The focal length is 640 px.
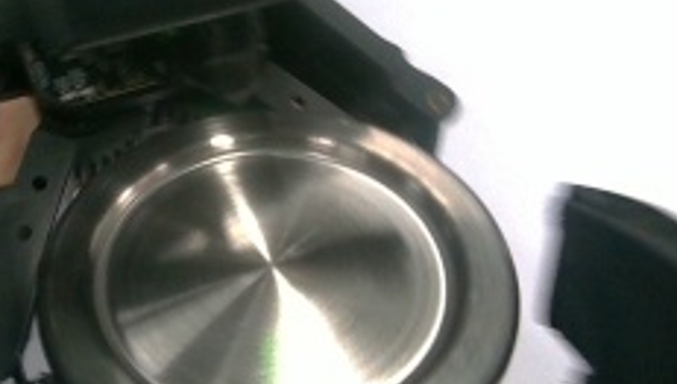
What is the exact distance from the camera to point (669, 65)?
406mm

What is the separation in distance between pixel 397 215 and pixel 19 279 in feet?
0.193

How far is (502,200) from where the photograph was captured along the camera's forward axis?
1.096 feet

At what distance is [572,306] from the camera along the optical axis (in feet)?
0.308

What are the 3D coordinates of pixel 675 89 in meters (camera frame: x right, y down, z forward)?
(0.185, -0.058, 0.392)

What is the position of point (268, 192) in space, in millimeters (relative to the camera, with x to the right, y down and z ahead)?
(-12, 0, 106)

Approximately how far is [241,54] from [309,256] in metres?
0.054

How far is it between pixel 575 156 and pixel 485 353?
0.281 metres

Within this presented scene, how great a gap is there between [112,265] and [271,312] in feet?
0.085

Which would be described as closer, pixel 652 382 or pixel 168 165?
pixel 652 382

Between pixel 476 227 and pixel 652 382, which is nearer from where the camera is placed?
pixel 652 382

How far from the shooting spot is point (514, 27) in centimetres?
43.6

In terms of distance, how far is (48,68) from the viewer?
12.2 cm

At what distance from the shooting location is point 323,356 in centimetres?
9.1

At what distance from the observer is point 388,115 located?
15.5cm

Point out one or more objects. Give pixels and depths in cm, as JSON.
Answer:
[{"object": "brushed-steel lid", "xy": [271, 282], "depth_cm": 9.7}]

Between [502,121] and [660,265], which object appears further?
[502,121]

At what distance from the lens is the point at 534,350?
10.89 inches
